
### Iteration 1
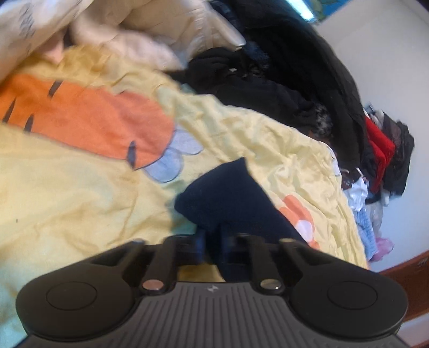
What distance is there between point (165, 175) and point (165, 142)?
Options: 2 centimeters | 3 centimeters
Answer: 3 centimeters

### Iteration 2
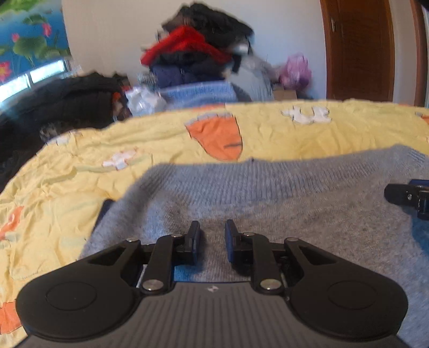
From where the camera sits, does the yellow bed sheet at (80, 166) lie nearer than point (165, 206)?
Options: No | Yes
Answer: No
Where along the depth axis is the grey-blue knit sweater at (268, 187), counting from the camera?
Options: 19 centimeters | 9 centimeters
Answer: 19 centimeters
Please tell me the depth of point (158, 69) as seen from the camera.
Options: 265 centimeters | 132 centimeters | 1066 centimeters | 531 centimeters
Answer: 132 centimeters
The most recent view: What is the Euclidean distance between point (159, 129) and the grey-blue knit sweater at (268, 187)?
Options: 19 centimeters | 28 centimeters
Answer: 28 centimeters
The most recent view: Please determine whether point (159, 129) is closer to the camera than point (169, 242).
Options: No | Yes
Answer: No
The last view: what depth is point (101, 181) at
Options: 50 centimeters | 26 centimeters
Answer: 26 centimeters
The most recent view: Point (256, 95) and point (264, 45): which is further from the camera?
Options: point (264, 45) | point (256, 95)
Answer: point (264, 45)
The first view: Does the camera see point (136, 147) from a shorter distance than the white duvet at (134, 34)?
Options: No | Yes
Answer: Yes
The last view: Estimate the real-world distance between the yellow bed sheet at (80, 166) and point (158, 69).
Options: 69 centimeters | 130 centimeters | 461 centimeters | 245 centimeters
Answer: 130 centimeters
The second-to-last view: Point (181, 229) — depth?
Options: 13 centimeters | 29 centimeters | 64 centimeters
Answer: 13 centimeters
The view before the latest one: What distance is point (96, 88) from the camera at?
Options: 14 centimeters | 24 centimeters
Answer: 14 centimeters
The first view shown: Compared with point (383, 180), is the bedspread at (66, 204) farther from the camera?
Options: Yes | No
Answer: No
